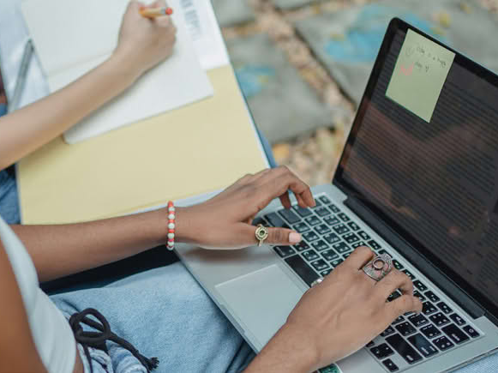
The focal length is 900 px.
Prompt: how big is the yellow sticky note at x=419, y=75 lengthwise
(Unit: cm)
Response: 7.1 cm

Prompt: How distant is the yellow sticky note at x=419, y=75 from the red and white bracelet at x=171, y=225 (cm)?
Response: 28.3 cm

Prompt: Say the depth of the laptop hinge at x=416, y=258. (Unit: cm)
Response: 89.0 cm

